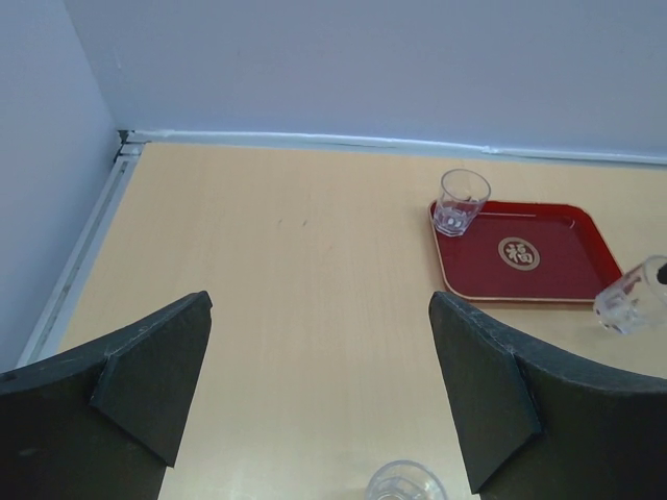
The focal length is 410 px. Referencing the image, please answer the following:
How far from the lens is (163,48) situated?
0.562 meters

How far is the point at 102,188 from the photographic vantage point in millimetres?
593

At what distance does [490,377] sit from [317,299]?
1.265 ft

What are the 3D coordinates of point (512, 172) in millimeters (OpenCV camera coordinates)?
(283, -134, 653)

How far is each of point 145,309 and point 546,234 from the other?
52.8 cm

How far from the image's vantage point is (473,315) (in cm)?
11.5

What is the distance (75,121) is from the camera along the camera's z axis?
54.2 cm

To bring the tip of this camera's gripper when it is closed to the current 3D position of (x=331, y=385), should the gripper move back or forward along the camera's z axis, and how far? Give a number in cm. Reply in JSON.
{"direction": "forward", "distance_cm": 26.5}

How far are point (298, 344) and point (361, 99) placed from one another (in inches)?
15.51

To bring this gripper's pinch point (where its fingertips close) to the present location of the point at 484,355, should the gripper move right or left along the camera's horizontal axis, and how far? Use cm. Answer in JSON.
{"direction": "right", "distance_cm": 4.2}

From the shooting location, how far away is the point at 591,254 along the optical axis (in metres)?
0.549

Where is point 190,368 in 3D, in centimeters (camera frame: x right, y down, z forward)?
(-4.7, 3.6, 13.0)

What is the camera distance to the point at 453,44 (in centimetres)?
56.4

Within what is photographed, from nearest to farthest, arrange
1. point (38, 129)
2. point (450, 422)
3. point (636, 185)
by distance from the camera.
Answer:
point (450, 422)
point (38, 129)
point (636, 185)

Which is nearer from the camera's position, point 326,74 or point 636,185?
point 326,74

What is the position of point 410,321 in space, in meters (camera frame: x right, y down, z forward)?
(0.085, 0.075, 0.468)

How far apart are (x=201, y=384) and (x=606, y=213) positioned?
2.006ft

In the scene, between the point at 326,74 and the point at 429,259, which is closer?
the point at 429,259

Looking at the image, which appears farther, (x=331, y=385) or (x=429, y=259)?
(x=429, y=259)

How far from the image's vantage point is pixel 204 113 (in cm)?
64.3

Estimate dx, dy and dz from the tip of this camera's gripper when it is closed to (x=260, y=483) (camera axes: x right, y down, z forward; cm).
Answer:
(-6.1, 18.4, 20.6)

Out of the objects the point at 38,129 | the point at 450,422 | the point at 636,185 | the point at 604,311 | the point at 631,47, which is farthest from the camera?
the point at 636,185

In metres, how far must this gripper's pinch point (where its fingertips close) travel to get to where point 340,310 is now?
0.323

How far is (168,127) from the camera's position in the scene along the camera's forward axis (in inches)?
26.02

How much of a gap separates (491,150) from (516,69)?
13.7 centimetres

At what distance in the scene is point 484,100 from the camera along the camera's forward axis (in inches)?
24.90

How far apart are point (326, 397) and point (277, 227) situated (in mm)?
233
